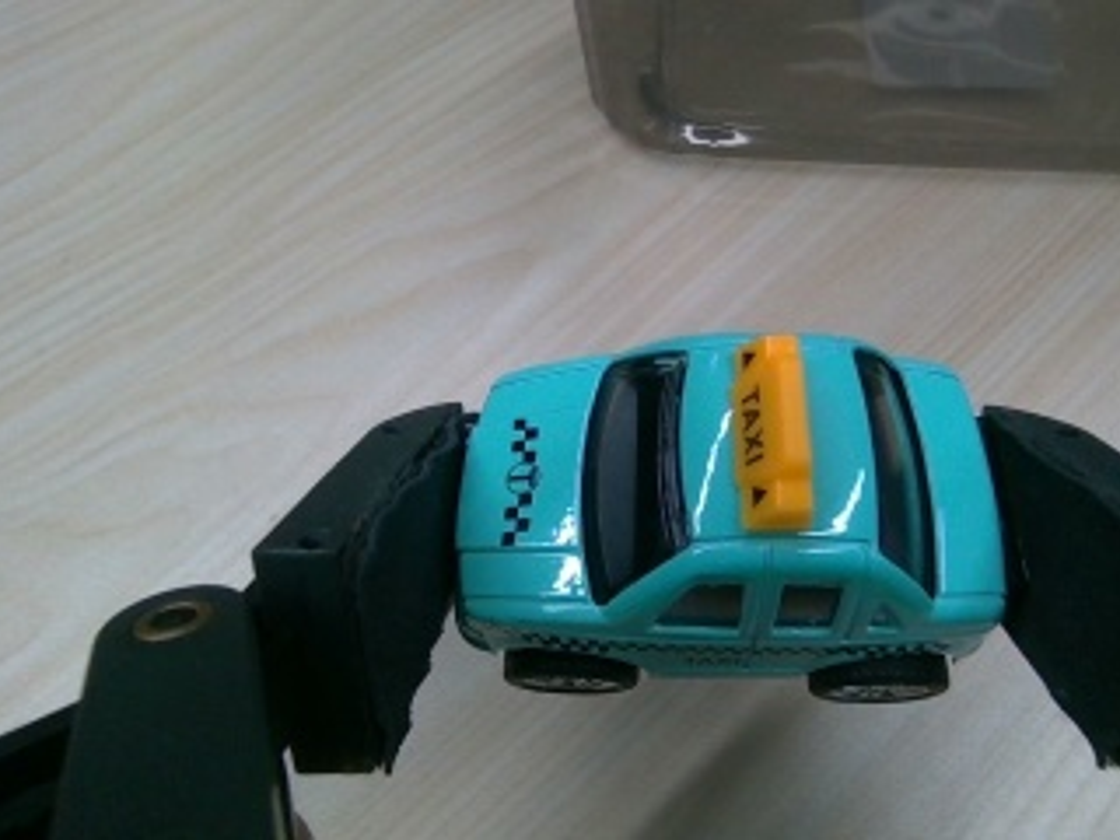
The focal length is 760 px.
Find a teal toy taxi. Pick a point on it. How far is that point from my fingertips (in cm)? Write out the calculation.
Where the fingertips would meet: pixel (723, 470), depth: about 11.4 cm
Teal toy taxi: pixel (726, 512), depth: about 7.2 cm
Forward = object depth - fingertip depth = 7.2 - 11.4 = -4.2 cm
Right of the fingertips: about -0.3 cm
Down from the fingertips: about 0.1 cm
Total distance = sqrt(forward^2 + right^2 + down^2) = sqrt((-4.2)^2 + (-0.3)^2 + 0.1^2) = 4.2 cm
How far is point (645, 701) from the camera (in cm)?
14.3
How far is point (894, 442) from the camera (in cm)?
8.0
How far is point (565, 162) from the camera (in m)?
0.204
